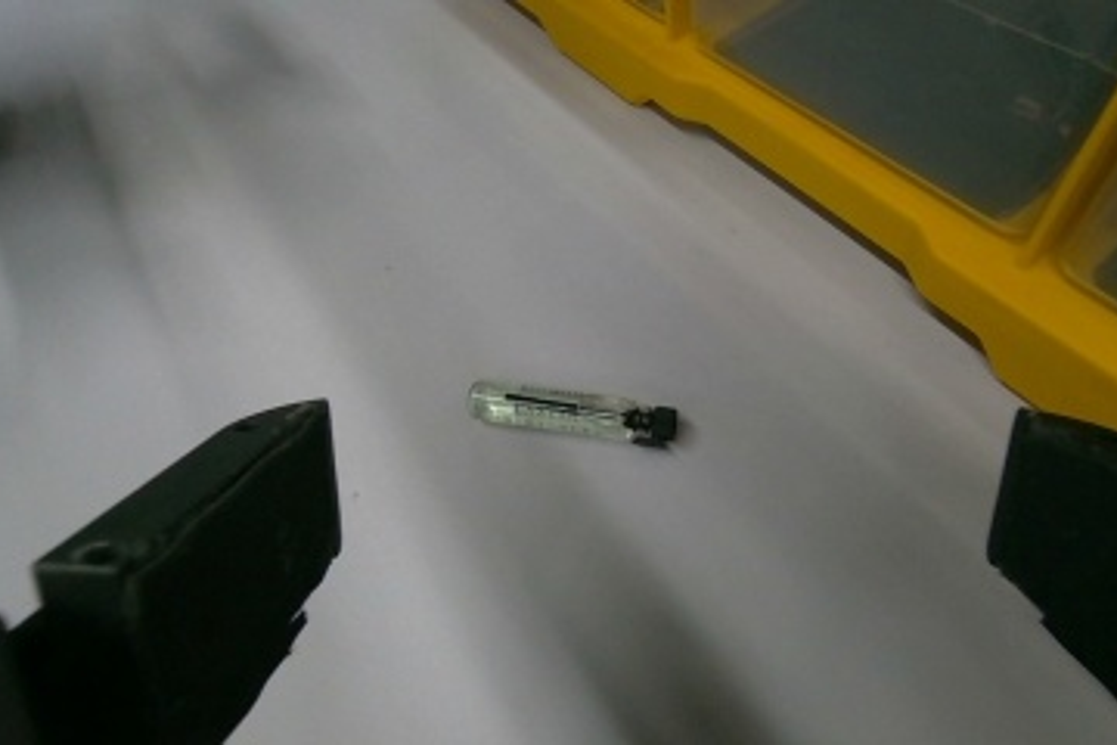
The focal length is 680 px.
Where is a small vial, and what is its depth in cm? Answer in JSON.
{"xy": [510, 405], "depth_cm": 17.1}
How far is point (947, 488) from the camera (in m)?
0.149
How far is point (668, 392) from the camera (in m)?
0.172
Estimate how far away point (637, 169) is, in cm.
21.5
